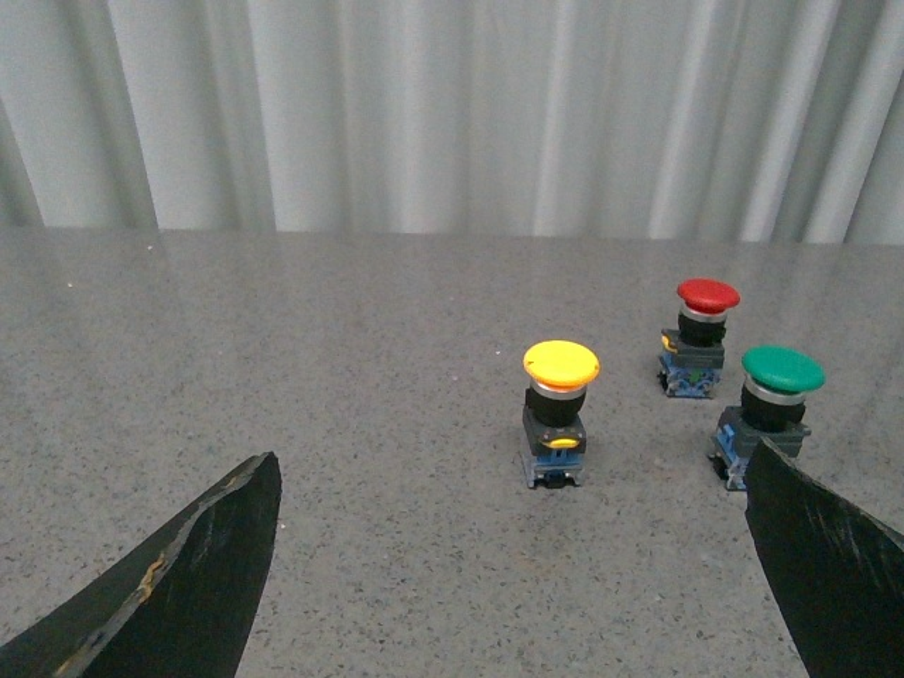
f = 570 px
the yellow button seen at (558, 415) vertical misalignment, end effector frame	10.6 cm down.
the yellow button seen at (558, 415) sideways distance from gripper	4.6 cm to the right.
